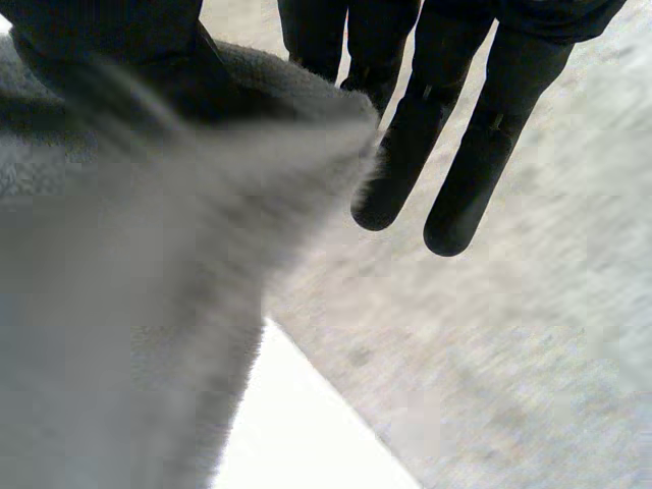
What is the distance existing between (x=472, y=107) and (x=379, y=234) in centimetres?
21.1

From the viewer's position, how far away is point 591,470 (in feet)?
1.529

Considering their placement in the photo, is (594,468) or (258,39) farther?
(258,39)

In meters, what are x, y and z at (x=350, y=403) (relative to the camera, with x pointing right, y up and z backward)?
(0.041, -0.235, -0.578)

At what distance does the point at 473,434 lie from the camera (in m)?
0.515

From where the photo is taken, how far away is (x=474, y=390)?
0.517 meters

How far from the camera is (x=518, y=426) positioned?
0.496m

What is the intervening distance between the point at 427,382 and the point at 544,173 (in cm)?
30.9

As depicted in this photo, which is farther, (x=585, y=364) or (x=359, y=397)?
(x=359, y=397)

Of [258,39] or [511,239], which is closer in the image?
[511,239]

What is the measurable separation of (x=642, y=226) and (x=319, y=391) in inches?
17.76

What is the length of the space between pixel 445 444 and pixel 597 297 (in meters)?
0.265

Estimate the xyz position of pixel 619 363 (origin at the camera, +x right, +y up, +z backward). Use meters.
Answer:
(0.344, -0.141, -0.459)

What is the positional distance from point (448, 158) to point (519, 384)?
30.4 cm

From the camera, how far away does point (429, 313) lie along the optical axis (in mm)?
541

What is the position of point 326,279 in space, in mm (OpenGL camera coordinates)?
(6, -57, -599)

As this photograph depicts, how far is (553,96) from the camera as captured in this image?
0.497 metres

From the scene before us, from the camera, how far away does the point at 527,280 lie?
1.633ft

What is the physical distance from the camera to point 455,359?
52.7 centimetres

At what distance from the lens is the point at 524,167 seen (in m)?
0.506

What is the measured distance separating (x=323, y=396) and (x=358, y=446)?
0.079 metres
